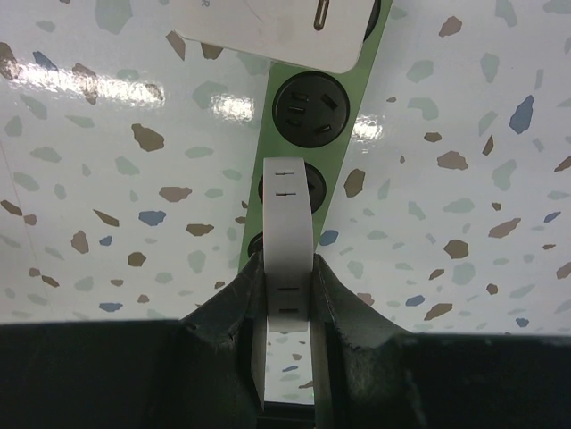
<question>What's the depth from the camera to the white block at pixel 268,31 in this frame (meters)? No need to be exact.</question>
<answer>Depth: 0.10 meters.</answer>
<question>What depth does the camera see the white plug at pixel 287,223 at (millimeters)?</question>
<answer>Depth: 118 millimeters.</answer>
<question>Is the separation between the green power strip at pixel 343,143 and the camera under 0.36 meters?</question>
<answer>Yes.</answer>
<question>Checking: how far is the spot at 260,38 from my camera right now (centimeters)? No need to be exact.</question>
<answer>10 centimeters or so.</answer>
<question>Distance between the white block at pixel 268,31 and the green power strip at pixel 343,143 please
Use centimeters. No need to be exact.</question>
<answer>The distance is about 9 centimeters.</answer>
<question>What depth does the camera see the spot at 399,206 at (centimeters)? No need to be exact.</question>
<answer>23 centimeters from the camera.</answer>
